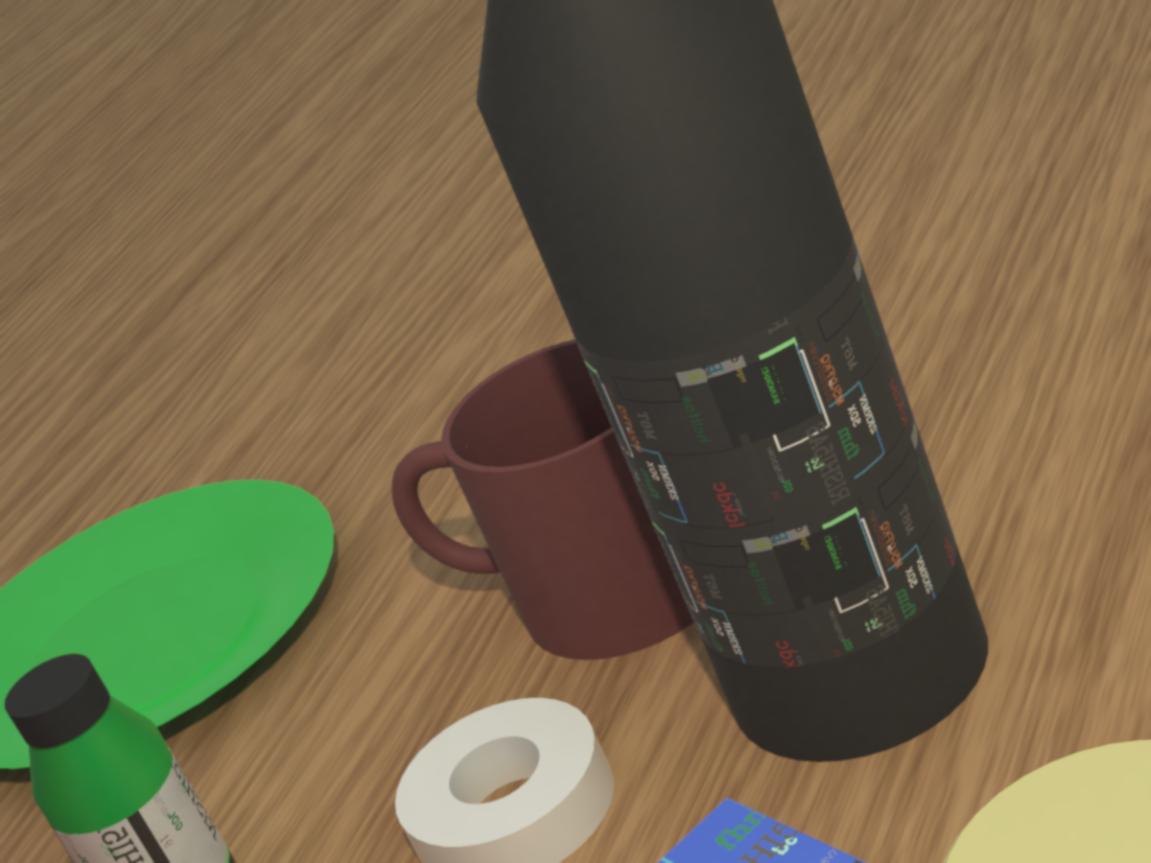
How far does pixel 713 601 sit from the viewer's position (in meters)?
0.678

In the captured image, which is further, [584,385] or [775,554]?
[584,385]

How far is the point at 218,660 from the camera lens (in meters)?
0.867

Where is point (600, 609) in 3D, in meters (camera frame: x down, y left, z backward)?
(0.063, -0.009, -0.774)

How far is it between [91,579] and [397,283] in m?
0.248

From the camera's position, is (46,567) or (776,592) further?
(46,567)

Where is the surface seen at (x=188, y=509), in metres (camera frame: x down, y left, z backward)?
(0.034, 0.170, -0.970)

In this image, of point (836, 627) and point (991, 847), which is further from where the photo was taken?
point (836, 627)

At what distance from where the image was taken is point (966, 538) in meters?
0.770

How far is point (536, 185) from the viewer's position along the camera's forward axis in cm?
60.9

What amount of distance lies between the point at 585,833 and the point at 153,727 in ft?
0.470

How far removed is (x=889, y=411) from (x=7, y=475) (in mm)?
585

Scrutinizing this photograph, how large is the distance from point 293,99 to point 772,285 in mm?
865

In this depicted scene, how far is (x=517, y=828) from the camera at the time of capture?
2.277ft

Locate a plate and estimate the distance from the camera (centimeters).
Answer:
(167, 595), 93.1 centimeters

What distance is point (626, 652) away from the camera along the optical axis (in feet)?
2.572

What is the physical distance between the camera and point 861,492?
0.651 m

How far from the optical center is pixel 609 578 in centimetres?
76.8
